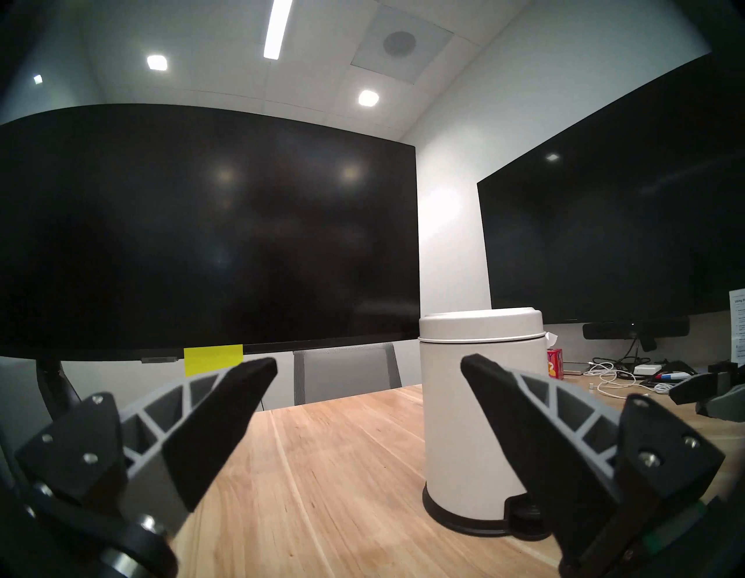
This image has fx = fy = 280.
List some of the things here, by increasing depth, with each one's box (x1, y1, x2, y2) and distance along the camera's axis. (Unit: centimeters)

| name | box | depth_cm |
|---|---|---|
| white pedal trash can | [419, 307, 549, 540] | 30.1 |
| large black monitor | [0, 105, 420, 360] | 32.7 |
| yellow sticky note | [184, 345, 243, 377] | 35.9 |
| white cable | [583, 362, 669, 399] | 100.0 |
| gray chair | [293, 343, 401, 405] | 114.2 |

